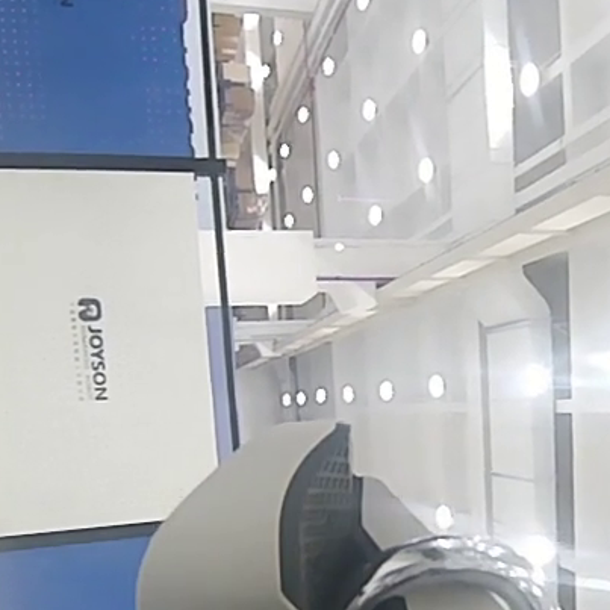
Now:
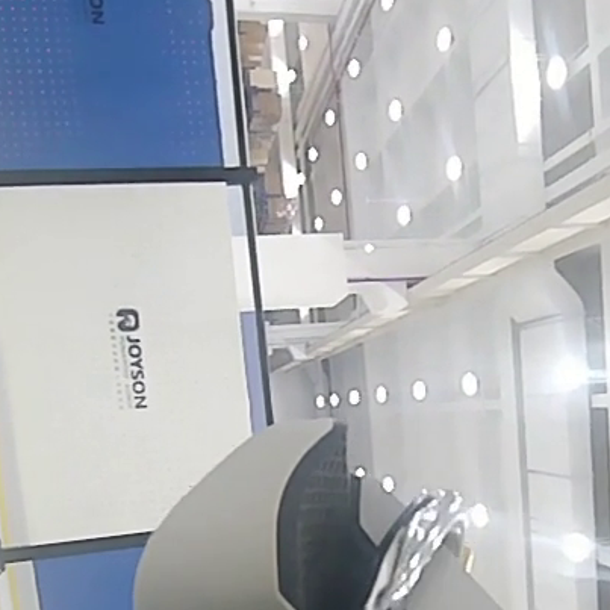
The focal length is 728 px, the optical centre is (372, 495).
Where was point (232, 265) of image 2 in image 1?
[199, 259]
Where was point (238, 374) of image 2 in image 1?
[202, 370]
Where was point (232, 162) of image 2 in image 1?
[201, 154]
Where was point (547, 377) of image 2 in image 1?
[512, 381]
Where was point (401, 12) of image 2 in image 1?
[377, 12]
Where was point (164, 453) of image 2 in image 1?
[125, 446]
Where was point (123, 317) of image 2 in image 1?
[85, 306]
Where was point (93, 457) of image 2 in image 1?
[51, 449]
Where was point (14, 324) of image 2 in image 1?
out of view
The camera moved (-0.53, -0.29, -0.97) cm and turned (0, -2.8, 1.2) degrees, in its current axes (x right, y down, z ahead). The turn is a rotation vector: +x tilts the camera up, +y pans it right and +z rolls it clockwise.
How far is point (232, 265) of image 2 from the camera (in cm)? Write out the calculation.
Same point in image 1: (199, 259)
Lens distortion: small
Corrected for the turn = (199, 259) rotated by (0, 2.8, -1.2) degrees = (231, 265)
Disparity in x = 231 - 232 = -1 px, too small to triangulate
Depth by eye ~ 290.2 cm
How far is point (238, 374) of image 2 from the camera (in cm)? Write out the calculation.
Same point in image 1: (202, 370)
Lens distortion: small
Corrected for the turn = (202, 370) rotated by (0, 2.8, -1.2) degrees = (237, 374)
Disparity in x = 237 - 238 = -1 px, too small to triangulate
Depth by eye ~ 296.9 cm
